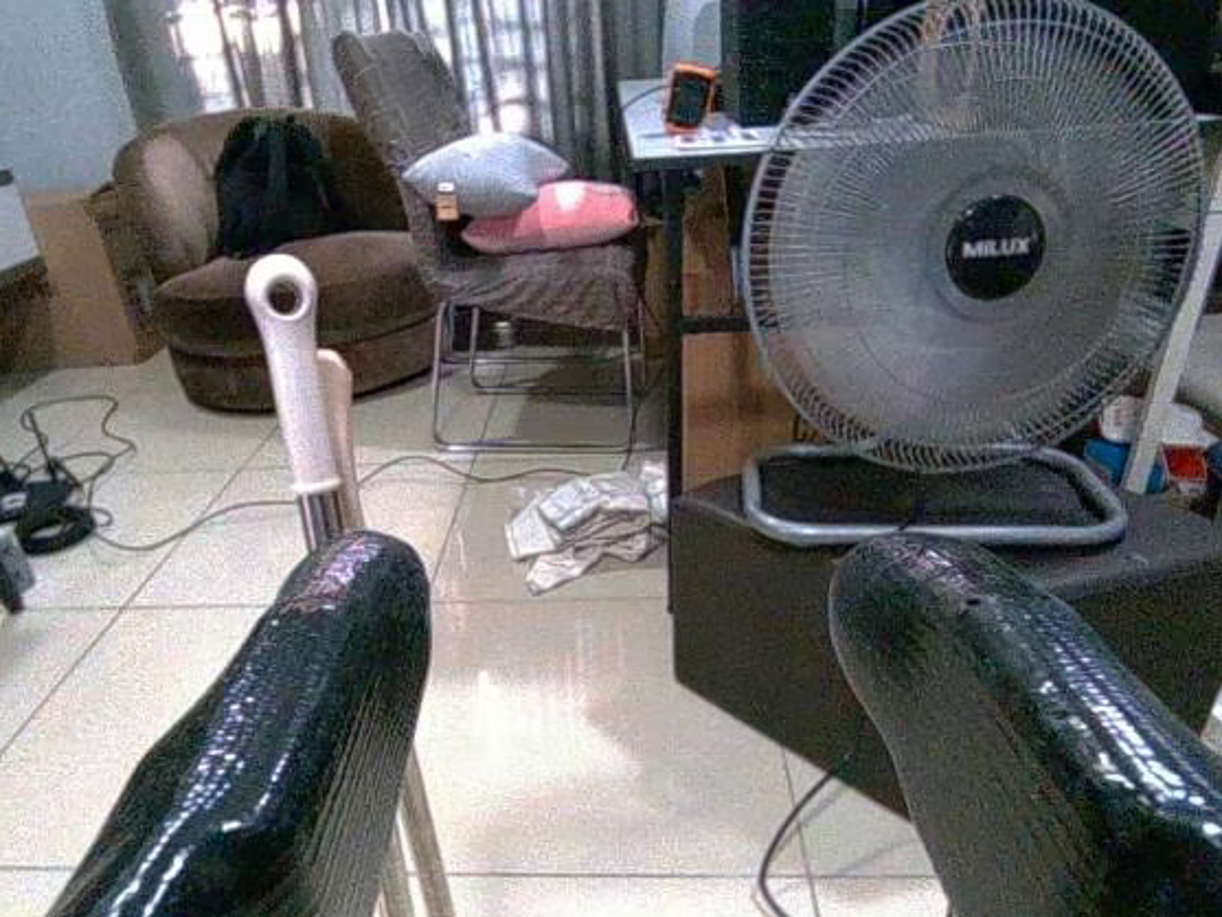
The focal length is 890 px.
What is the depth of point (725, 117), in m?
1.301
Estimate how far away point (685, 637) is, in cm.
120.3
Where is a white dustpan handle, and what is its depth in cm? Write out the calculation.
Position in the image: (290, 334)
Opposite edges: (274, 254), (315, 494)
Size in the image = sqrt((315 - 274)^2 + (494 - 254)^2) = 243 px
Real size ≈ 10.8 cm
Depth = focal length * real size / size in the image = 890 * 10.8 / 243 = 39.6 cm
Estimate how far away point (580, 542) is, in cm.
150.2
